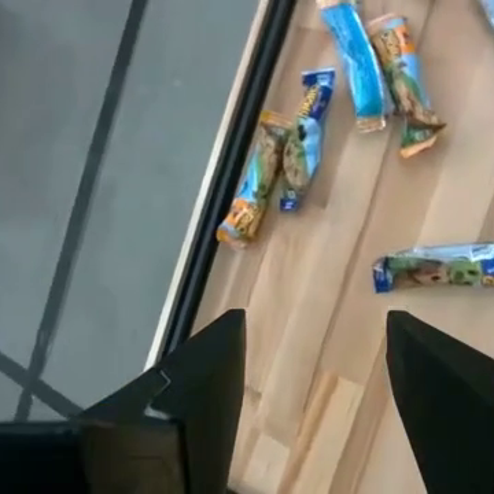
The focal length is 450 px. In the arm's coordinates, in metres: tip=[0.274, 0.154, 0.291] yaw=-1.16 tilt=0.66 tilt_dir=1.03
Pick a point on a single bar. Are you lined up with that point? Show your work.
Single bar: pixel (464, 268)
Spot straight below the gripper: (433, 328)
Offset right in the picture ≈ 0.027 m
Offset up in the picture ≈ 0.045 m
Picture right, in the arm's axes = (cos(yaw), sin(yaw)) = (cos(-1.16), sin(-1.16)) = (0.399, -0.917)
Picture up, in the arm's axes = (-sin(yaw), cos(yaw)) = (0.917, 0.399)
Move = offset right × picture right + offset up × picture up = 0.027 × (0.399, -0.917) + 0.045 × (0.917, 0.399) = (0.052, -0.007) m
New position = tip + move = (0.274, 0.154) + (0.052, -0.007) = (0.326, 0.147) m
Length of the move = √(0.052² + (-0.007)²) = 0.052 m
Lined up (within 0.02 m)? 0.052 ≥ 0.02, so no
